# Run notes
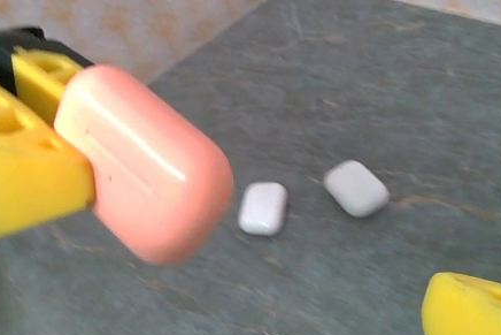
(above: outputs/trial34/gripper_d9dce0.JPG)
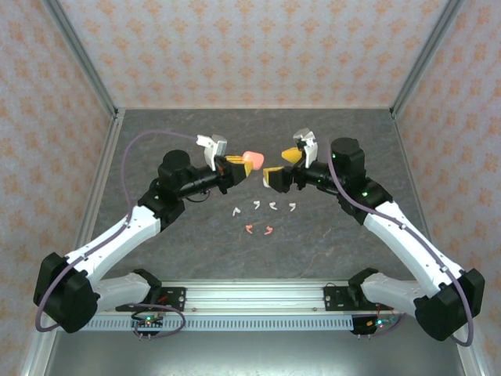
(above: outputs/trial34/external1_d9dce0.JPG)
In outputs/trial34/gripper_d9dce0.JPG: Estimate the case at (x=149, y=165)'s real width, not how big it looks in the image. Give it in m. 0.039 m.
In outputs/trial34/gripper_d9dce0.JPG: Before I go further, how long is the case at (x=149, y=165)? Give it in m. 0.056 m.
